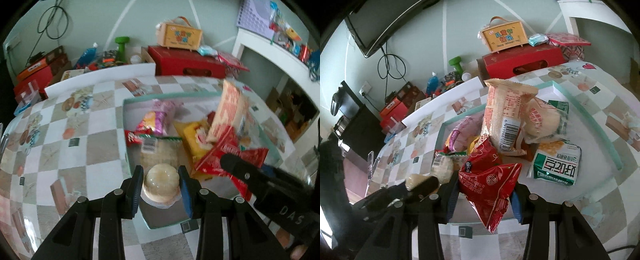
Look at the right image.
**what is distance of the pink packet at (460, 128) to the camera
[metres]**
~0.228 metres.

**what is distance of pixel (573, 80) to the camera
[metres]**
~0.221 metres.

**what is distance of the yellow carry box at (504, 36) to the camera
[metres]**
~0.408 metres.

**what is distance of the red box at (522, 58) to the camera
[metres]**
~0.368 metres.

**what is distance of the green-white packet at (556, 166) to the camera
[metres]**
~0.125 metres.

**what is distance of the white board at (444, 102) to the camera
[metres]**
~0.439 metres.

